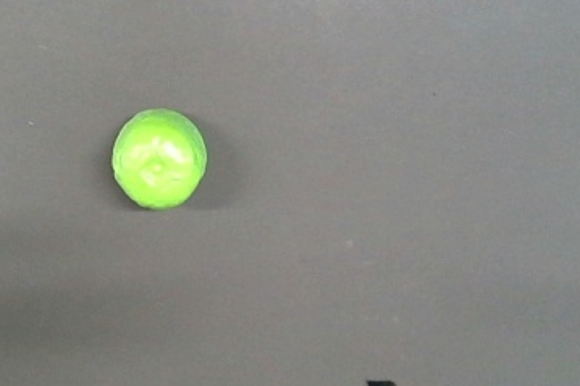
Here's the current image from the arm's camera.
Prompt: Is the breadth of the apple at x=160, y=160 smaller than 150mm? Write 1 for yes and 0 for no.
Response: 1

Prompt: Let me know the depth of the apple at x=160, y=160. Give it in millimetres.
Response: 452

